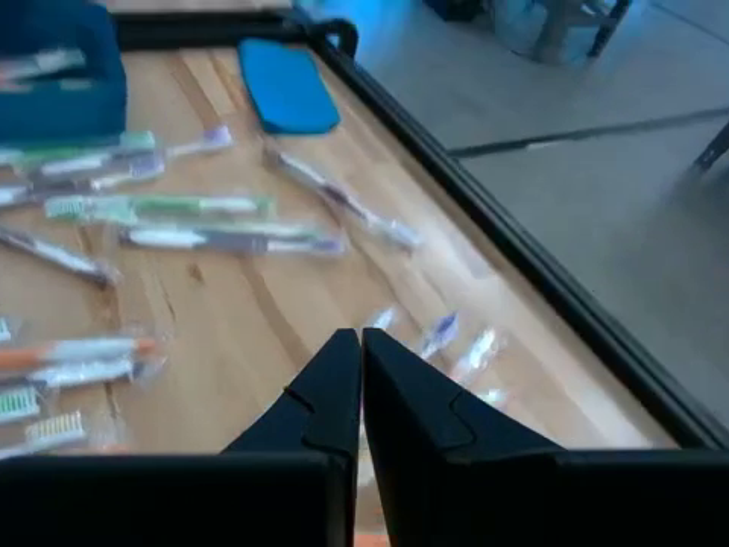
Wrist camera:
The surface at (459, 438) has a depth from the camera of 0.06 m.
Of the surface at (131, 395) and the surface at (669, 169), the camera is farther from the surface at (669, 169).
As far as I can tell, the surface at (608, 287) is 1.88 m from the camera.
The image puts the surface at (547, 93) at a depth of 2.92 m.
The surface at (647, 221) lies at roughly 2.26 m from the camera.
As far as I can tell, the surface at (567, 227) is 2.08 m from the camera.
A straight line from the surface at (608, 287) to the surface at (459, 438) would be 2.02 m long.
